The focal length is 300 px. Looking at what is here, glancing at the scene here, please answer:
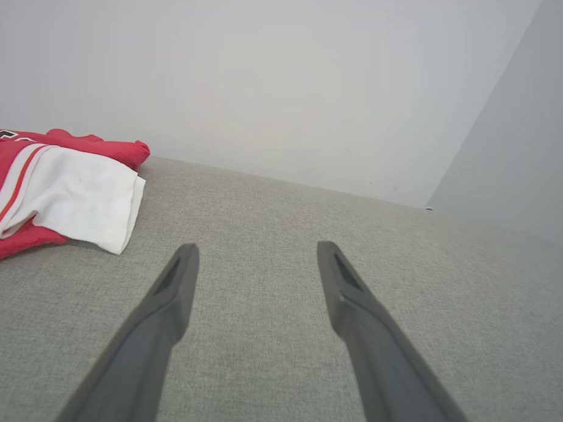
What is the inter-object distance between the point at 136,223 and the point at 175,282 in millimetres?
229

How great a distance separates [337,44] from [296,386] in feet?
1.84

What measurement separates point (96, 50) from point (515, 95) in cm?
82.9

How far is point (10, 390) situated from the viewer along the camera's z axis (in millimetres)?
156

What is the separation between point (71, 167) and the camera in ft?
0.85

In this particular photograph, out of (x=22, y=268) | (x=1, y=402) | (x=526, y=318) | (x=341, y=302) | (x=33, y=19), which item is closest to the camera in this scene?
(x=341, y=302)

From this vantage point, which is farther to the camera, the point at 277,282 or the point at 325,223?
the point at 325,223

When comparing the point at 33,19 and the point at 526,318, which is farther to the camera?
the point at 33,19

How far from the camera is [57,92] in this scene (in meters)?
0.54

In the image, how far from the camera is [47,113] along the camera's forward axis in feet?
1.83

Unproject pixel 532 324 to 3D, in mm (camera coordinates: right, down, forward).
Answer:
(255, 116, 316)

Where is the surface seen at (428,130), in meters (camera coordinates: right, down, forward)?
(0.319, -0.176, 0.667)

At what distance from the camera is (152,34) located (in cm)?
50.9

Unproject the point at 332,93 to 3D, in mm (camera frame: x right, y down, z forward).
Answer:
(102, -237, 604)

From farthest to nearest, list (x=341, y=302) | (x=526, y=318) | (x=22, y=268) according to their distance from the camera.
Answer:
1. (x=526, y=318)
2. (x=22, y=268)
3. (x=341, y=302)

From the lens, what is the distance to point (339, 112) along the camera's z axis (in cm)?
62.7

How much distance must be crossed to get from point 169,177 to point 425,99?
53.9cm

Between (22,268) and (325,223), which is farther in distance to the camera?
(325,223)

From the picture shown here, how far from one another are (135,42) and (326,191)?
0.44 m

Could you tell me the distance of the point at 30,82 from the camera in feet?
1.71

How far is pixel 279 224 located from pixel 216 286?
11.6 centimetres

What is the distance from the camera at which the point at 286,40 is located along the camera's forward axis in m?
0.54

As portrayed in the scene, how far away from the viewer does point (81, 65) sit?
1.709 feet
